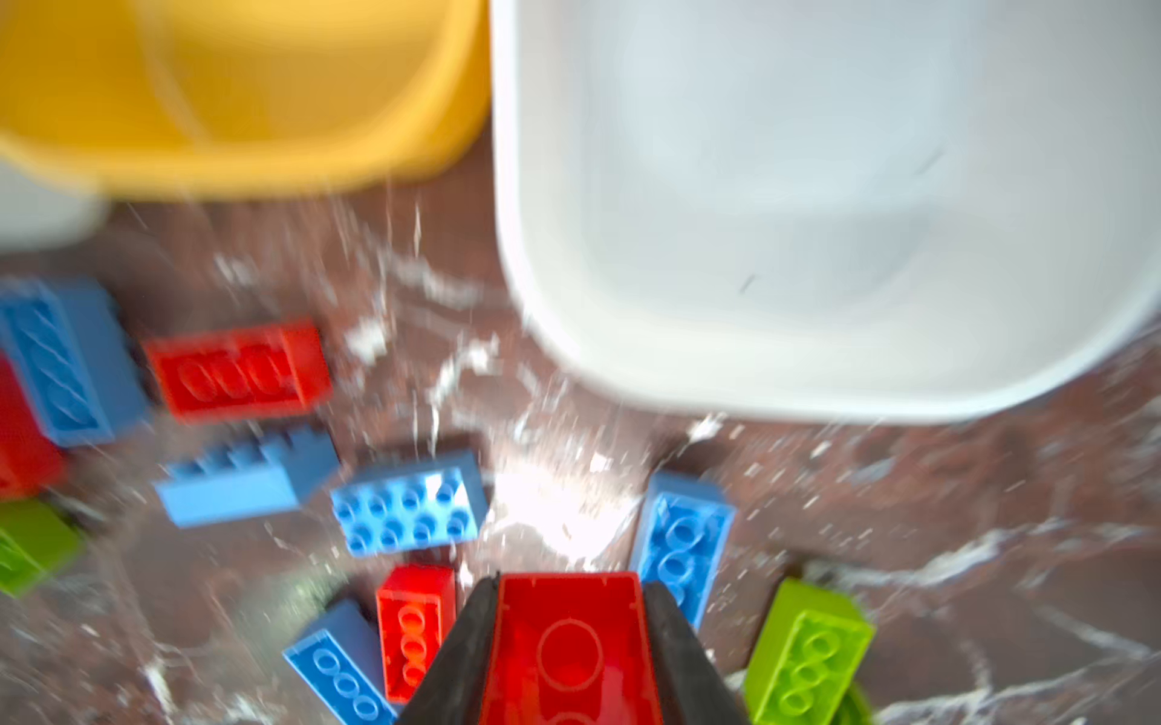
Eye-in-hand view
Hey, how wide's the blue lego at 260,476? Report lengths in cm. A rough figure will do.
about 3cm

If you measured the blue brick at 421,504 with a tape, what would you get along its longest side? Report lengths in cm. A rough figure will do.
about 7cm

Which of these is closer to the viewer: the red lego at 570,668 or the blue lego at 260,476?
the red lego

